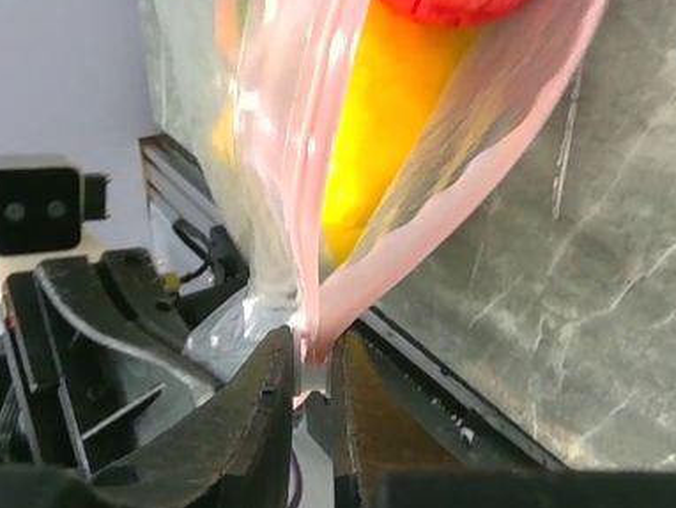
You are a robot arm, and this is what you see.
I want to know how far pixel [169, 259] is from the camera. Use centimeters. Roughly 74.7 centimeters from the viewpoint.
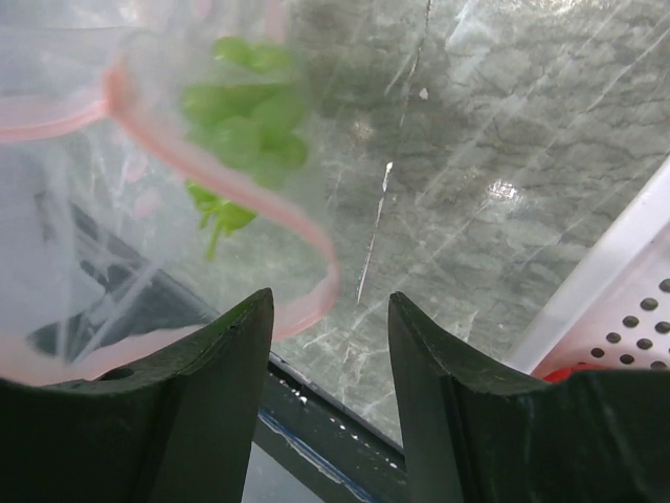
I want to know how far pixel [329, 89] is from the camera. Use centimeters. Roughly 24.7 centimeters from the viewpoint.
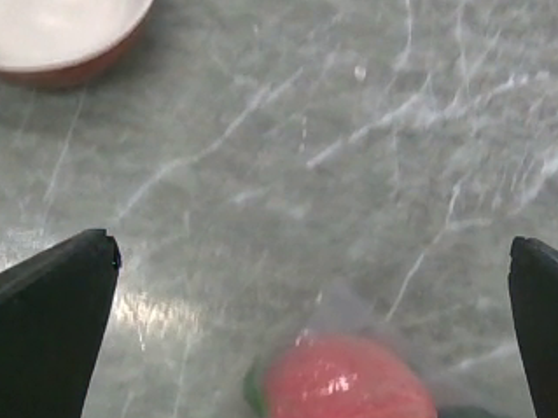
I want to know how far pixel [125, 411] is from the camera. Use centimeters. Roughly 32.4 centimeters from the viewpoint.
